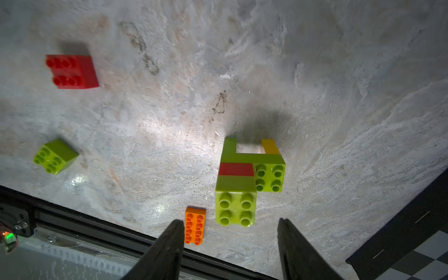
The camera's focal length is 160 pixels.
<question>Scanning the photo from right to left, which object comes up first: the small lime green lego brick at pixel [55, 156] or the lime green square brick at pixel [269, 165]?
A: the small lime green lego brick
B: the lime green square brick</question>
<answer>B: the lime green square brick</answer>
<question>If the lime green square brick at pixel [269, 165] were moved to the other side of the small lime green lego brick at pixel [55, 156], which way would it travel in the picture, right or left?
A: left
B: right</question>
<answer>A: left</answer>
